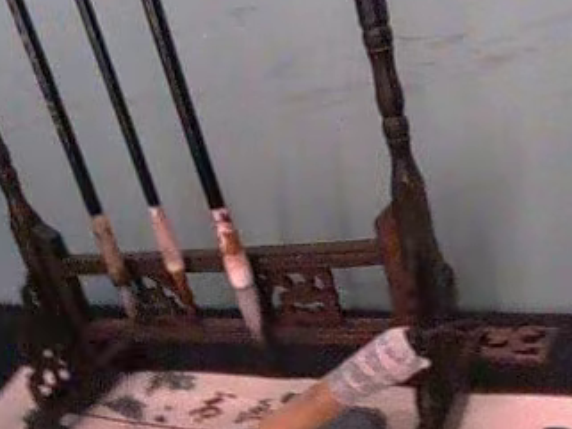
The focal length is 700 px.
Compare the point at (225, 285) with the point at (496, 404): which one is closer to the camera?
point at (496, 404)
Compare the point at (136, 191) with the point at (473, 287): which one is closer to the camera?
point at (473, 287)
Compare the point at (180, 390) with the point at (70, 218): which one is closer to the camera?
point at (180, 390)
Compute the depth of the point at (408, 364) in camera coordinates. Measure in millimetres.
201
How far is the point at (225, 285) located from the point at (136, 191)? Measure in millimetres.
102
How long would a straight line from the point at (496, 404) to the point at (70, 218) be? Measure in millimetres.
405
